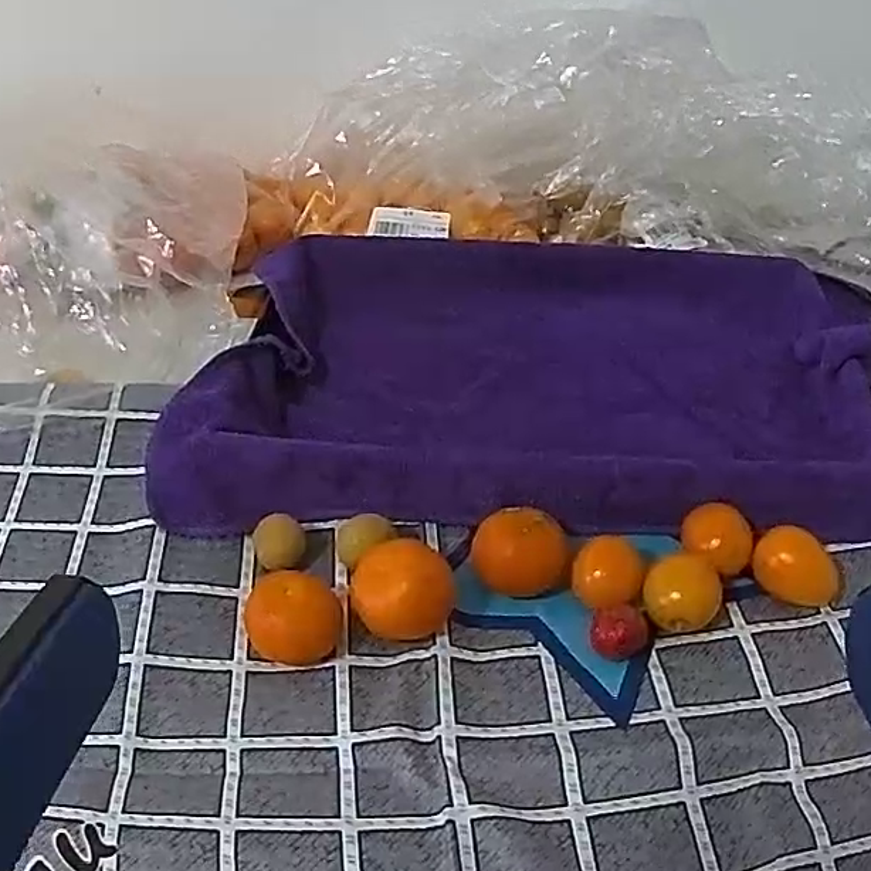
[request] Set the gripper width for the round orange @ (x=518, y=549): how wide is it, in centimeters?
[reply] About 4.1 centimeters.
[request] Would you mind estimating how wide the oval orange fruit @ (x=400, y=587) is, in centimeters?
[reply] About 4.2 centimeters.
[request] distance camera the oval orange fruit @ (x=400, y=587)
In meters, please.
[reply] About 0.330 meters.
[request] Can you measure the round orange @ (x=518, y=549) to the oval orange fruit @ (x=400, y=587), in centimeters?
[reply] About 5.4 centimeters.
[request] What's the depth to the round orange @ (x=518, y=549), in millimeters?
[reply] About 356 millimeters.
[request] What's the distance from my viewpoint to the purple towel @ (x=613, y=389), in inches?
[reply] About 19.0 inches.
